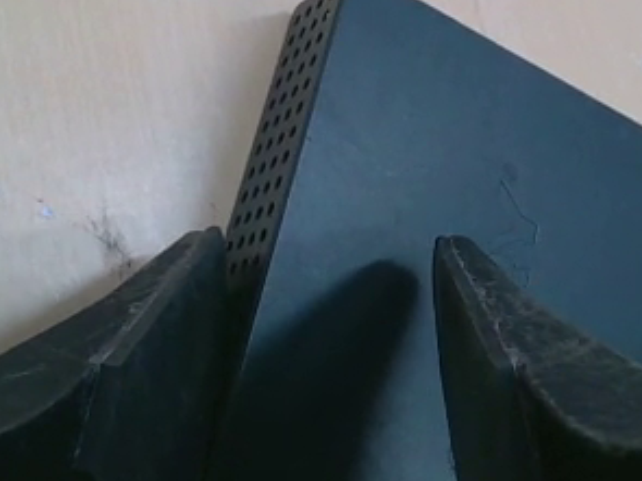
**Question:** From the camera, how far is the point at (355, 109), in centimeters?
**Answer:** About 15.1 cm.

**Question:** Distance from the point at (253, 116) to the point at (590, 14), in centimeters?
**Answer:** Roughly 10.7 cm.

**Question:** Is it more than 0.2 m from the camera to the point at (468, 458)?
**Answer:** no

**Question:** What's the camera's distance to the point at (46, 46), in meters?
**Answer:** It's roughly 0.156 m from the lens.

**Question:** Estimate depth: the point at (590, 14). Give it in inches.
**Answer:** 8.8 in from the camera.

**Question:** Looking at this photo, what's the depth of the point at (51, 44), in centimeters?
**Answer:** Looks like 15.6 cm.

